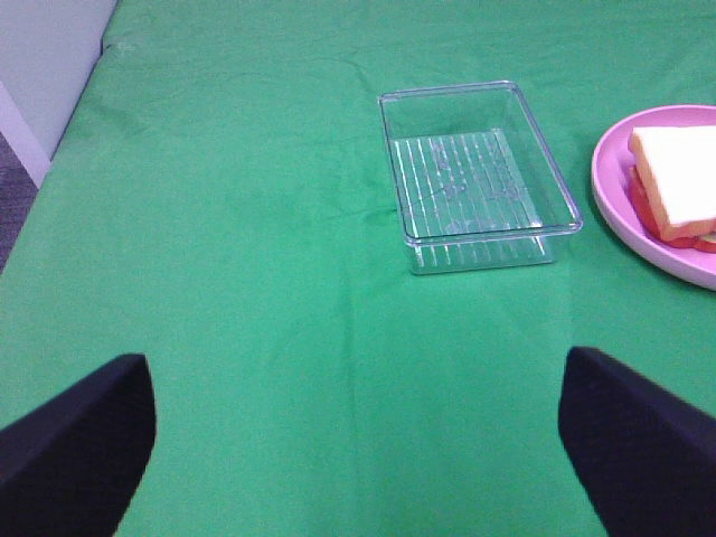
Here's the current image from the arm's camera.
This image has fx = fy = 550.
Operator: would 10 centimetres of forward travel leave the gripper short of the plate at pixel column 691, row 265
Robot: Yes
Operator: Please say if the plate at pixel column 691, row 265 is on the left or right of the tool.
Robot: For the plate at pixel column 691, row 265, it's right.
